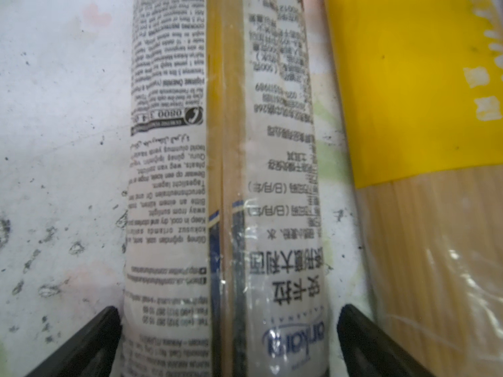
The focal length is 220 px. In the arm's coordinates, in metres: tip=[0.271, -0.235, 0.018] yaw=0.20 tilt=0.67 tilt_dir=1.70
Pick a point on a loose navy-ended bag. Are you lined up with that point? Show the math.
Loose navy-ended bag: pixel (223, 207)
Going straight down, the gripper lands at: (228, 322)
Error right in the picture ≈ -0.003 m
Error up in the picture ≈ 0.042 m
Picture right, in the arm's axes = (cos(yaw), sin(yaw)) = (cos(0.20), sin(0.20)) = (0.980, 0.199)
Picture up, in the arm's axes = (-sin(yaw), cos(yaw)) = (-0.199, 0.980)
Move = error right * picture right + error up * picture up = -0.003 * (0.980, 0.199) + 0.042 * (-0.199, 0.980) = (-0.011, 0.041) m
Goal = tip + move = (0.271, -0.235) + (-0.011, 0.041) = (0.260, -0.194) m
Length of the move = sqrt((-0.011)^2 + 0.041^2) = 0.042 m
Lined up (within 0.02 m)? 0.042 >= 0.02, so no
